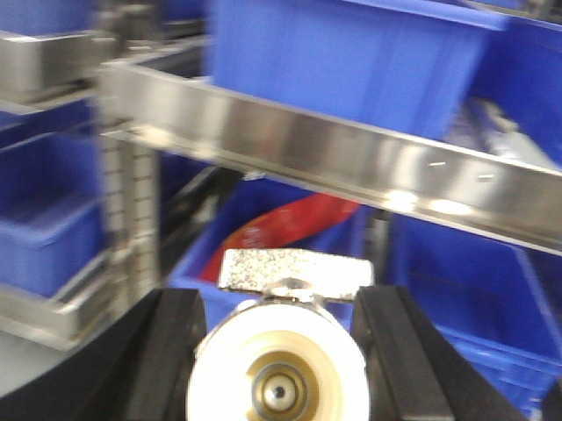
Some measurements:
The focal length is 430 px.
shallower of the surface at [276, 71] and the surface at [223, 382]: the surface at [223, 382]
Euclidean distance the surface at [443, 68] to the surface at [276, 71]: 19.8 centimeters
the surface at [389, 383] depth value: 8.0 centimeters
